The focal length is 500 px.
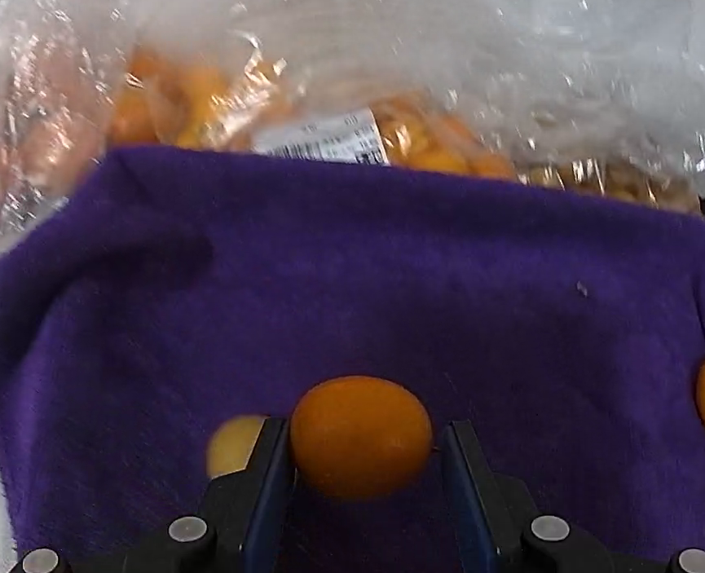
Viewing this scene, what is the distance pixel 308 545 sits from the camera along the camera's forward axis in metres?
0.132

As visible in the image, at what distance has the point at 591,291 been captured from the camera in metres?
0.228

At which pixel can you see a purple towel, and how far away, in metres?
(416, 296), 0.202 metres

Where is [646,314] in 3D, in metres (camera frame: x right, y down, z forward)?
(0.152, 0.013, 0.227)

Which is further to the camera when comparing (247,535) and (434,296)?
(434,296)

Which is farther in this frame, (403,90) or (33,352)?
(403,90)

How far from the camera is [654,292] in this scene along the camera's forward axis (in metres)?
0.238

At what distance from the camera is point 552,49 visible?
22.8 centimetres

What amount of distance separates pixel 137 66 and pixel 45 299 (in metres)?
0.126

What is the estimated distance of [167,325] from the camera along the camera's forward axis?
16.4 centimetres

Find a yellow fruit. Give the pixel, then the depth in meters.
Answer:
(233, 444), 0.125 meters

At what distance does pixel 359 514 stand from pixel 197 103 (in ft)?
0.559

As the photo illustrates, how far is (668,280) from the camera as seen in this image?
244 mm

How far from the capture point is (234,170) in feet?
0.608

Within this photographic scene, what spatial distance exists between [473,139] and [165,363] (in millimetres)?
175

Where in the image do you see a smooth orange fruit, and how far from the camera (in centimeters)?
(361, 448), 10.3 centimeters

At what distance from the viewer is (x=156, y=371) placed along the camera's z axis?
151mm

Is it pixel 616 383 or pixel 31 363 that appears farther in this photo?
pixel 616 383

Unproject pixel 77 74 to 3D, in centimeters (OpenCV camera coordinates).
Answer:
(-11.6, -9.0, 17.5)

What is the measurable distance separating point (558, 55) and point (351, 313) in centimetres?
17.7
